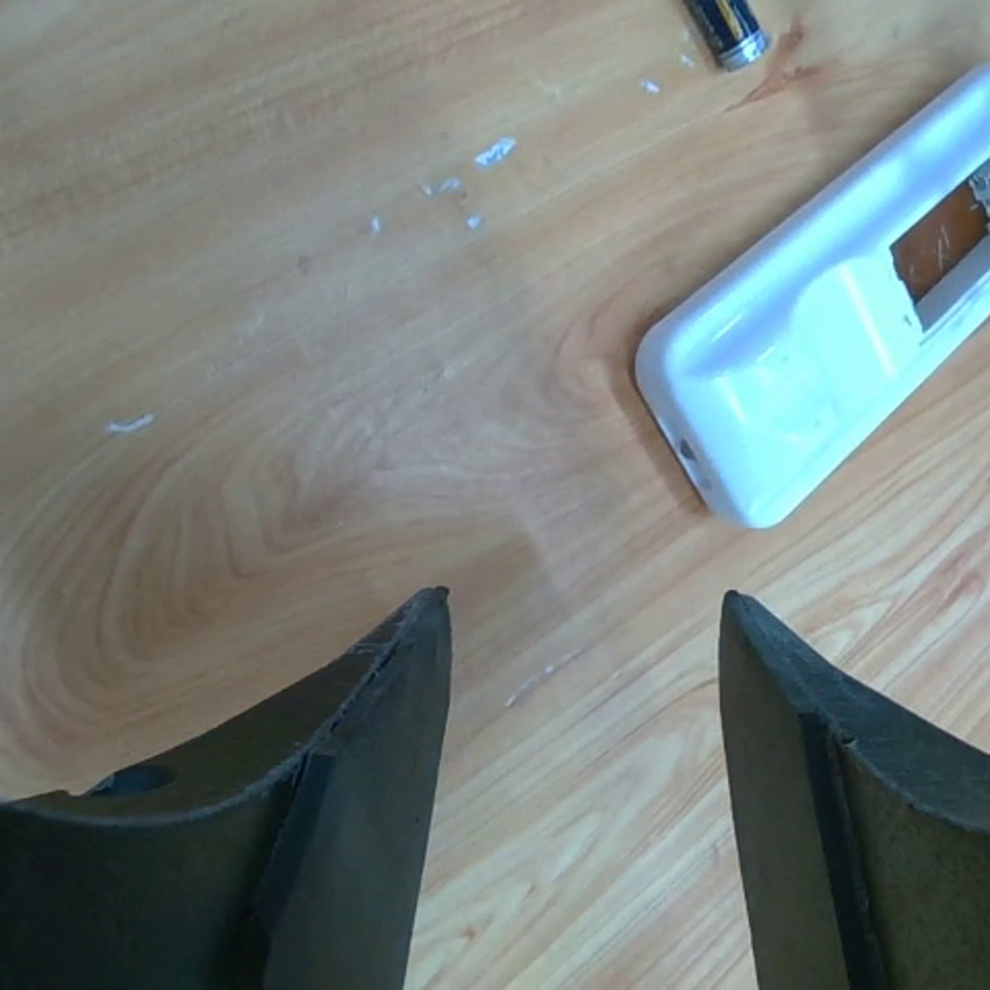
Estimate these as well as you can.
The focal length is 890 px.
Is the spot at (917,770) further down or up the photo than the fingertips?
Down

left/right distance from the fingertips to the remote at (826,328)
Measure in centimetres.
Right 4.9 centimetres

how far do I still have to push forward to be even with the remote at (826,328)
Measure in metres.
0.062 metres

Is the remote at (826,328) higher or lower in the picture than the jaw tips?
Higher

